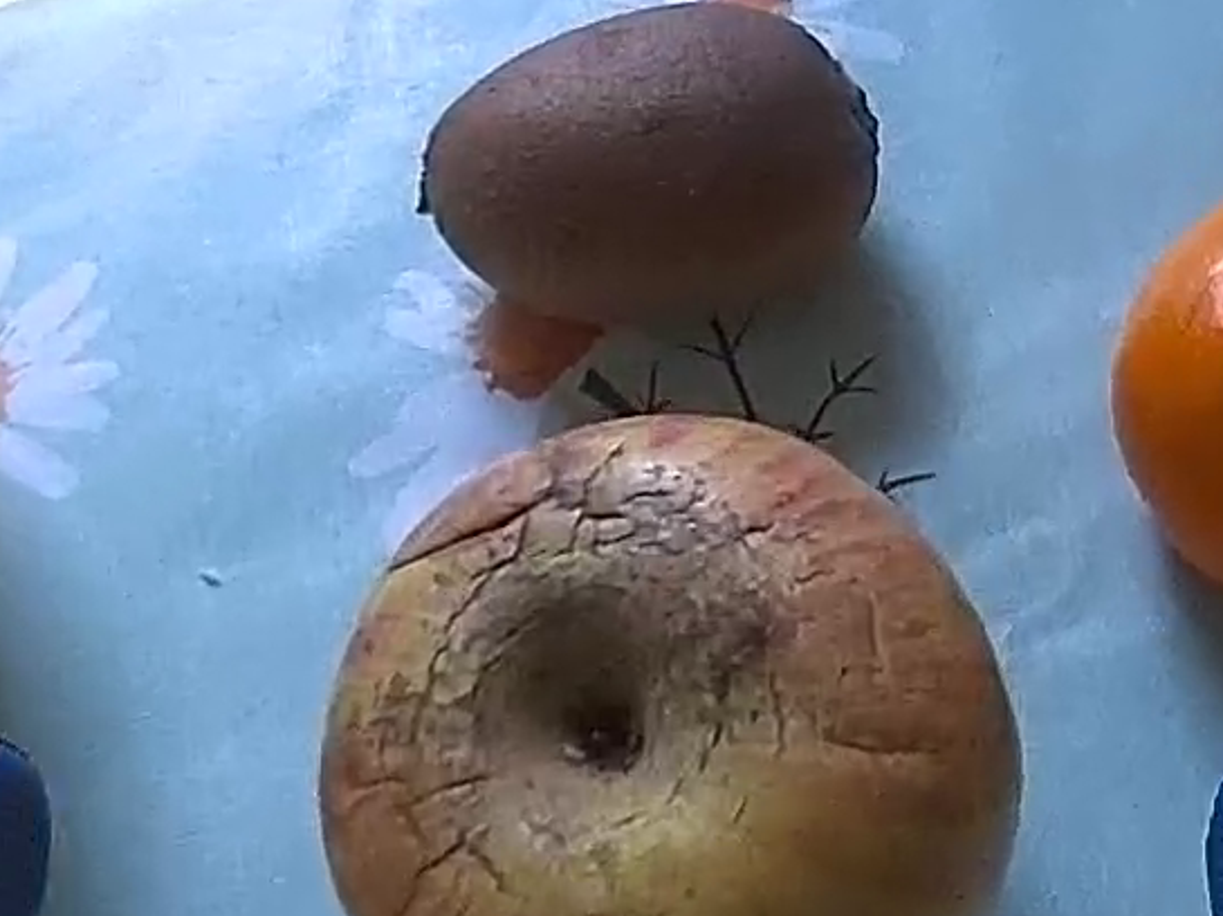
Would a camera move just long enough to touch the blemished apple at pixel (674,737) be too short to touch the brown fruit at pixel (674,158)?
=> yes
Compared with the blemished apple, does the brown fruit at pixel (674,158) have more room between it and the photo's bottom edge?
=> yes
